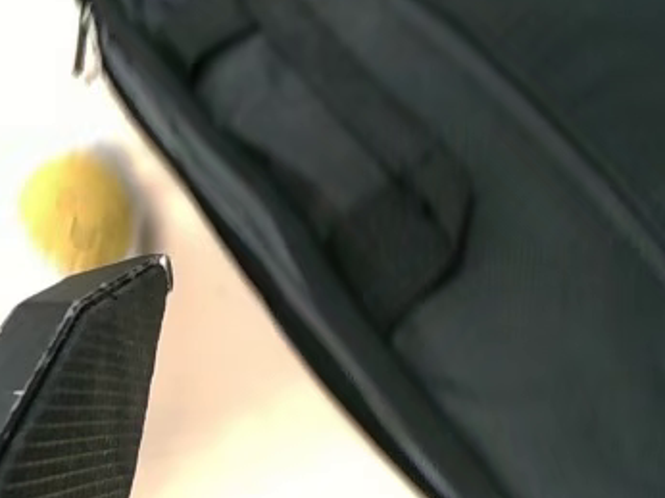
Input: Compute the depth of the spot at (45, 260) in camera coordinates.
Output: 11.4 inches
Input: Can you tell how far the spot at (596, 74) is from the camera?
Output: 12.6 inches
Input: distance camera the spot at (364, 58)
Output: 13.1 inches
Input: Which is nearest the camera out of the spot at (225, 302) and the spot at (414, 72)?
Output: The spot at (225, 302)
